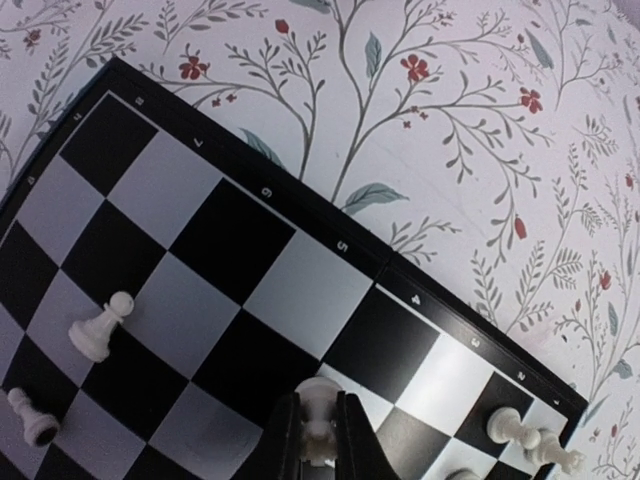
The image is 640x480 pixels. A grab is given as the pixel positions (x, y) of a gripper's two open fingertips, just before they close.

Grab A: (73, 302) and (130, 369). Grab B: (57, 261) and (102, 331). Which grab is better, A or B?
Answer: A

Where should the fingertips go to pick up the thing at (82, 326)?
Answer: [[58, 270], [158, 395]]

